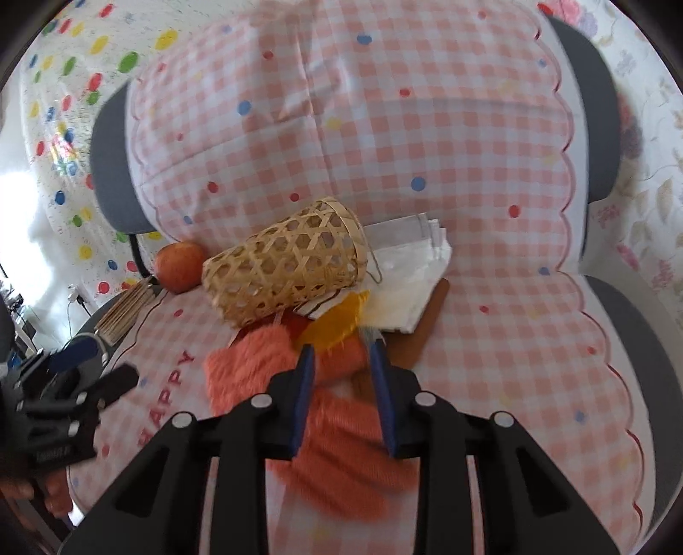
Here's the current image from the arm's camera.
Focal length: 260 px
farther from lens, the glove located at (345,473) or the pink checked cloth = the pink checked cloth
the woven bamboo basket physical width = 7 centimeters
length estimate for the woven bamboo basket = 14 centimeters
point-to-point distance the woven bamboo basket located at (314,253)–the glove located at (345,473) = 16 centimeters
